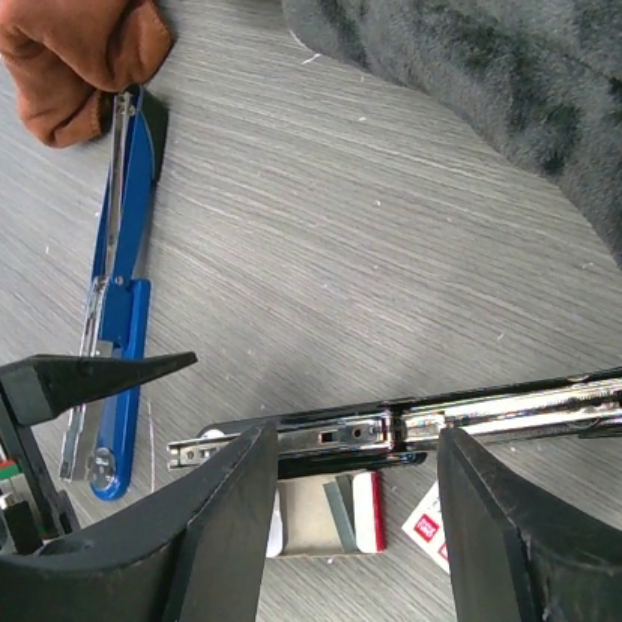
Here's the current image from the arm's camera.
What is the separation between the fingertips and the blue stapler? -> 30.5cm.
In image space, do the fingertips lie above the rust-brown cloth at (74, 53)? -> No.
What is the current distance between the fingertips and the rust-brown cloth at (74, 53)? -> 39.2cm.
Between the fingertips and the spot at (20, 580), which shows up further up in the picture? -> The fingertips.
